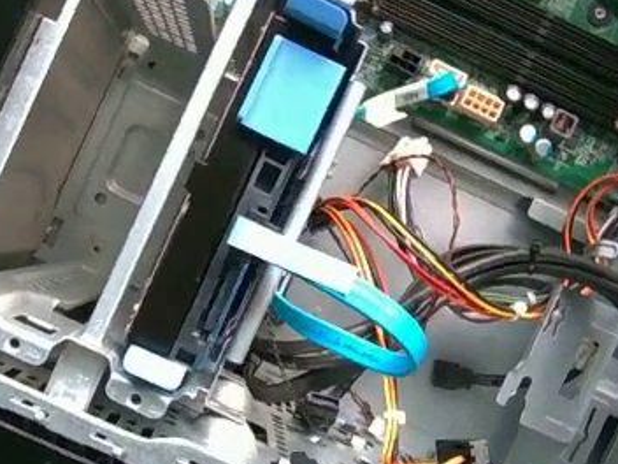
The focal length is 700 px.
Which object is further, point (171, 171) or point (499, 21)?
point (499, 21)

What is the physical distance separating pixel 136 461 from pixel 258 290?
0.057 meters

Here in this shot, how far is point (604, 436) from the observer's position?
1.074 ft

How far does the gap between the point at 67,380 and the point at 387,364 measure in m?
0.099

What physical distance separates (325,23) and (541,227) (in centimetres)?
21.0

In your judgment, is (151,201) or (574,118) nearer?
(151,201)

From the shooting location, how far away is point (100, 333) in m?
0.187

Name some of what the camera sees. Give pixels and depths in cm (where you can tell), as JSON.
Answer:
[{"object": "disk", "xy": [262, 192], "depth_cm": 19.2}, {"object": "blue ribbon cable", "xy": [406, 336]}]

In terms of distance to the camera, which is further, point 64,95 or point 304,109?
point 64,95

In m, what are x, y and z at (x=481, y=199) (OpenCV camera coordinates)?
(0.085, -0.016, 0.352)

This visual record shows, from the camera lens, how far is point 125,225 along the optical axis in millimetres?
336

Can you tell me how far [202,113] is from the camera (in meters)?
0.190

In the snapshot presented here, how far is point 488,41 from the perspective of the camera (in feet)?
1.086

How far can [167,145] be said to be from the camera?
13.32 inches

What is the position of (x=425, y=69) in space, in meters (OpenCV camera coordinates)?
(0.054, -0.076, 0.332)

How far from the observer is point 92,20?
0.879 ft

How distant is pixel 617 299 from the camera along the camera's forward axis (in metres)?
0.274

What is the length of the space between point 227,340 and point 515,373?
0.152 m
